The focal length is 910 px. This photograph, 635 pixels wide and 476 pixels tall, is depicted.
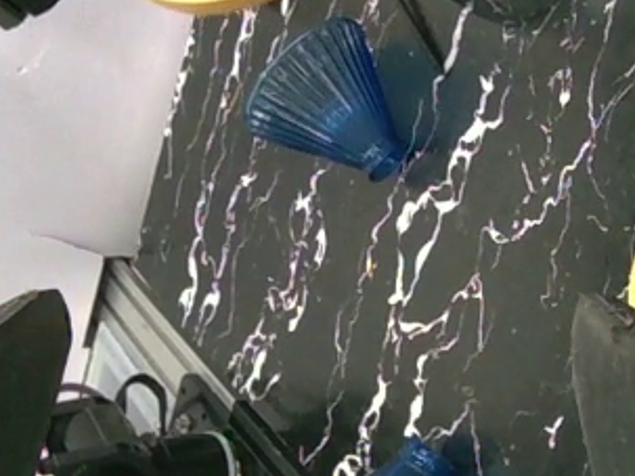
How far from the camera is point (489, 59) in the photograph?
494 mm

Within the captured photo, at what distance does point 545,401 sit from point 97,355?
1.886 ft

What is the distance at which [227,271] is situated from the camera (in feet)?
2.36

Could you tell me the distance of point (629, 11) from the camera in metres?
0.42

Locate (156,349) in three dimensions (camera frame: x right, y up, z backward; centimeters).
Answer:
(-14.1, -9.7, -81.1)

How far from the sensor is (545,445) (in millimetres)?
441

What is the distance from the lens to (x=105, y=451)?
23.09 inches

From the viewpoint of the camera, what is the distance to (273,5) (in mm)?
690

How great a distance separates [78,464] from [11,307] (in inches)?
18.71

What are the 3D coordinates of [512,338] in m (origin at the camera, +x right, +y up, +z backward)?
(0.100, -0.051, -0.465)

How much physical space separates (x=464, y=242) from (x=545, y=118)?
0.275ft

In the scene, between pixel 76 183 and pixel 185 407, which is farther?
pixel 76 183

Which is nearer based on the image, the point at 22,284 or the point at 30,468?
the point at 30,468

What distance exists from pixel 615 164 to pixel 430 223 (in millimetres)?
131

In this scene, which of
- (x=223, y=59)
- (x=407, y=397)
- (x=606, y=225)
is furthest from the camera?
(x=223, y=59)

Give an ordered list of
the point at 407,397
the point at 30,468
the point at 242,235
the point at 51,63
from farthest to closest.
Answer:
the point at 51,63, the point at 242,235, the point at 407,397, the point at 30,468

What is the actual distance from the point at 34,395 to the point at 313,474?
483mm

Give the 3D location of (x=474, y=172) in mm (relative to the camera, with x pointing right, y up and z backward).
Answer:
(87, 36, -498)

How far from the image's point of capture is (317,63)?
0.54m

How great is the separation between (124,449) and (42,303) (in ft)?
1.55

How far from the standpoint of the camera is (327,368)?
59.5cm

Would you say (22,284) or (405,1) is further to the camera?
(22,284)

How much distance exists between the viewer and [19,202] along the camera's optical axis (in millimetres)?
834
